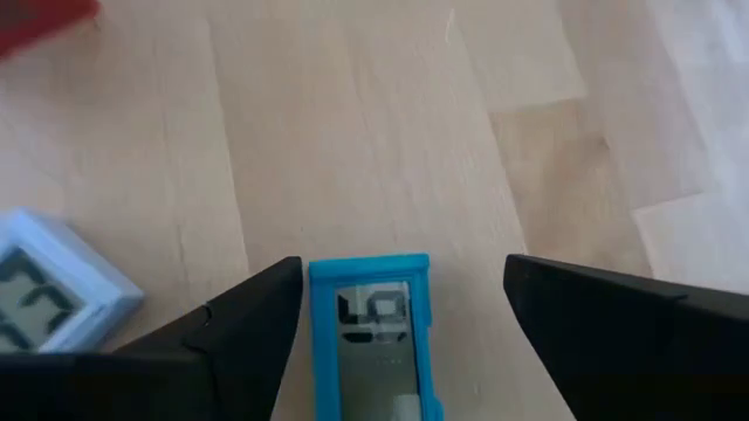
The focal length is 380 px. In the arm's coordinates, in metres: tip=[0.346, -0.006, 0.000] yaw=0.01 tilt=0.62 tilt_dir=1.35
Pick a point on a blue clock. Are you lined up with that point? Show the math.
Blue clock: pixel (373, 337)
Going straight down, the gripper lands at: (409, 274)
Error right in the picture ≈ -0.010 m
Error up in the picture ≈ -0.017 m
Picture right, in the arm's axes = (cos(yaw), sin(yaw)) = (cos(0.01), sin(0.01)) = (1.000, 0.010)
Picture up, in the arm's axes = (-sin(yaw), cos(yaw)) = (-0.010, 1.000)
Move = error right × picture right + error up × picture up = -0.010 × (1.000, 0.010) + (-0.017) × (-0.010, 1.000) = (-0.010, -0.017) m
Target = tip + move = (0.346, -0.006) + (-0.010, -0.017) = (0.336, -0.023) m
Distance to move = √((-0.010)² + (-0.017)²) = 0.01972 m
Lined up (within 0.02 m)? 0.01972 < 0.02, so yes
